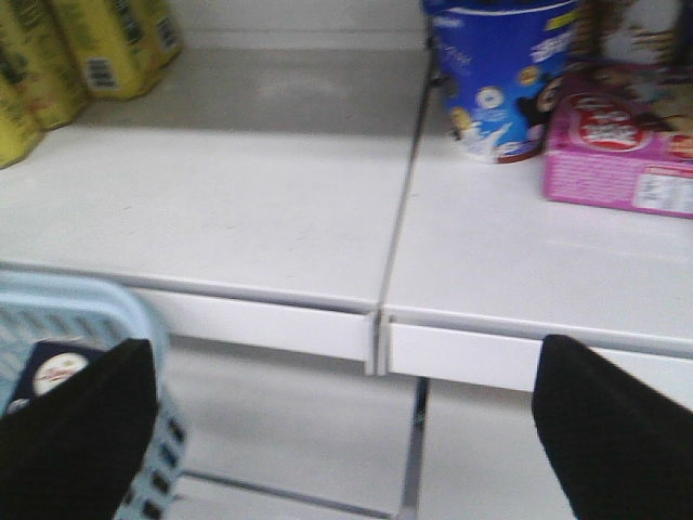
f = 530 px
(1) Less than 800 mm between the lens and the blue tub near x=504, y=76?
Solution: Yes.
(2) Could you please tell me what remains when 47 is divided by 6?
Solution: 5
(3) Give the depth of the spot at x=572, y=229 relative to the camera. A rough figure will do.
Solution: 299 mm.
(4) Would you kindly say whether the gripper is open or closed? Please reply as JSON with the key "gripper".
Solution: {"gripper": "open"}
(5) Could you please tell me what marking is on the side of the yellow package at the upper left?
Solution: A black-and-white barcode
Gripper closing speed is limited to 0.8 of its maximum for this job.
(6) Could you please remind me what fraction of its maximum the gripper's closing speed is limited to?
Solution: 0.8 of its maximum
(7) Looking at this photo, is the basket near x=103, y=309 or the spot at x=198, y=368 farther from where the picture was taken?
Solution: The spot at x=198, y=368.
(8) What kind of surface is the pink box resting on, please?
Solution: A white shelf
